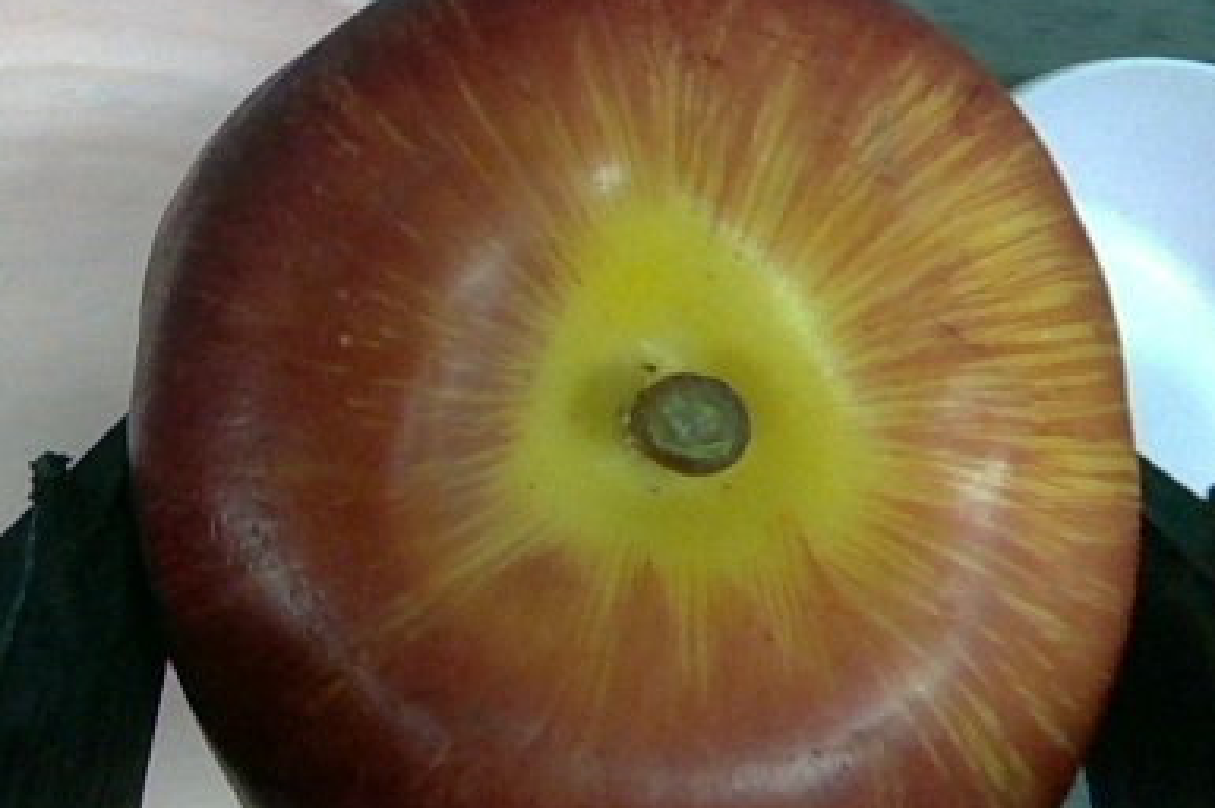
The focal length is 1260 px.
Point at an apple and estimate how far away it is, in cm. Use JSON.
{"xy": [639, 478], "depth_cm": 7.6}
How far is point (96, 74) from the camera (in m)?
0.208
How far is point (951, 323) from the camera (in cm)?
7.8
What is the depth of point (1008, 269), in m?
0.080
